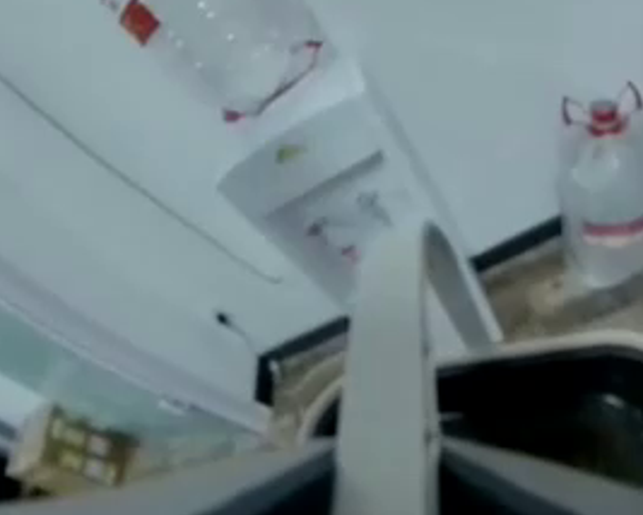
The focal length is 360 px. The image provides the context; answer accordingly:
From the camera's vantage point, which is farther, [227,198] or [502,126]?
[502,126]

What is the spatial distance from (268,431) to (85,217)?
0.905 metres

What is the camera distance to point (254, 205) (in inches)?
23.61

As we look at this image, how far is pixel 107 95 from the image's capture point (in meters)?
0.715

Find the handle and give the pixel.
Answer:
[386,456]

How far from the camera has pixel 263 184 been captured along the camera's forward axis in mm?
574

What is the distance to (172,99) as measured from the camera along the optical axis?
0.726 metres

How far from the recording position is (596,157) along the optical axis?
60.9 cm

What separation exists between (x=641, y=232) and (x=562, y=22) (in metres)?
0.524

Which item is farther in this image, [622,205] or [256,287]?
[256,287]

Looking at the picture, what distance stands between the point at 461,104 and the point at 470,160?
0.150m

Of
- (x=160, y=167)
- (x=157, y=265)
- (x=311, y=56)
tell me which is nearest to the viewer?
(x=311, y=56)

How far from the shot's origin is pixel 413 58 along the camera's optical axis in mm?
677

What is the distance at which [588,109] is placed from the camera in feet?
2.039

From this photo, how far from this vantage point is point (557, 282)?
90.8 cm

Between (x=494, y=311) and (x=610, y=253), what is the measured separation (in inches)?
14.64

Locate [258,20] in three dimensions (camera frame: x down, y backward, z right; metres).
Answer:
(-0.375, -0.527, -0.110)

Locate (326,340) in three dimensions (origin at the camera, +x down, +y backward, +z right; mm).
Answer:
(303, -1310, 14)
